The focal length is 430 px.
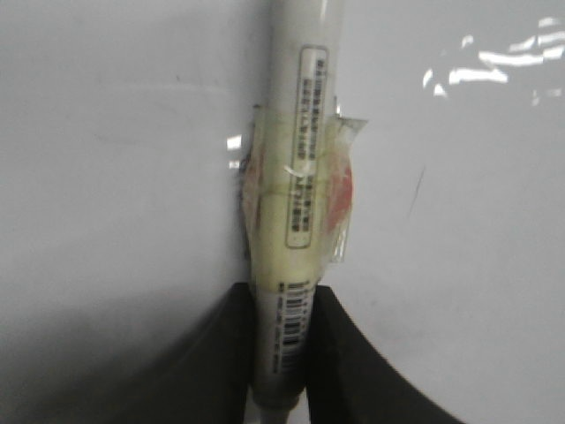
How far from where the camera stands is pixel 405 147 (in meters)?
0.123

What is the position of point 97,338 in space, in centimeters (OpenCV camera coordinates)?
(-4.9, 3.8, 11.7)

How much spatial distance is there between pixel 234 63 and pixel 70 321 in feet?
0.260

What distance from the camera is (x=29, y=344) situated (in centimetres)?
11.4

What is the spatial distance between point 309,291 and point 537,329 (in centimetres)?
10.0

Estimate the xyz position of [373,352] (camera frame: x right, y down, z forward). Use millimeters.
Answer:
(17, 30, 83)

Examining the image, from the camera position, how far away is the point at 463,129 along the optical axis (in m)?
0.126

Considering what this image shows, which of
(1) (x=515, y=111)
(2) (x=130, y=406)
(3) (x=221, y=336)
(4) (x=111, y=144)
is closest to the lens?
(2) (x=130, y=406)

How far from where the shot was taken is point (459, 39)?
120 millimetres

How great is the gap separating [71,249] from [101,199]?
0.59 inches

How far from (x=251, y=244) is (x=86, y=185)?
44mm

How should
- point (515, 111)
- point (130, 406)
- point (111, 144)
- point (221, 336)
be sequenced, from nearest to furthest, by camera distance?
1. point (130, 406)
2. point (221, 336)
3. point (111, 144)
4. point (515, 111)

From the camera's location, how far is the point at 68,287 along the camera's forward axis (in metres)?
0.112

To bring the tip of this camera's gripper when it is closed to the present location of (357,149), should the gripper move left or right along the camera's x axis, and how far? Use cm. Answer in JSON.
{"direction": "right", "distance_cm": 2.1}

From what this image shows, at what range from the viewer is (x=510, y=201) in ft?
0.445

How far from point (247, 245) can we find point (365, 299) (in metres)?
0.041

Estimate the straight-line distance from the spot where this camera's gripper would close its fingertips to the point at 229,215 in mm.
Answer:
31

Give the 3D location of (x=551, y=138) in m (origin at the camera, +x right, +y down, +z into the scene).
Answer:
(0.082, -0.017, 0.134)

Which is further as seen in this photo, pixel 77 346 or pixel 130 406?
pixel 77 346

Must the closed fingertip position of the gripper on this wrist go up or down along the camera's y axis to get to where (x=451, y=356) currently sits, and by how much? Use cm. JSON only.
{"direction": "down", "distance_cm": 2.0}

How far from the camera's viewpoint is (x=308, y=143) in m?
0.089

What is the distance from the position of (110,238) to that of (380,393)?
0.248ft

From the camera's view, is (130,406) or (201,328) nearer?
(130,406)

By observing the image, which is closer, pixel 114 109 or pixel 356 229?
pixel 114 109

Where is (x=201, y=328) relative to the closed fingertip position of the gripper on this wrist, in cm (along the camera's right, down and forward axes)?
(-2.2, 0.5, 0.6)

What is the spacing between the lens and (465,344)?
14.5cm

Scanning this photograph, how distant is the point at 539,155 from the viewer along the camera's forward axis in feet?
0.440
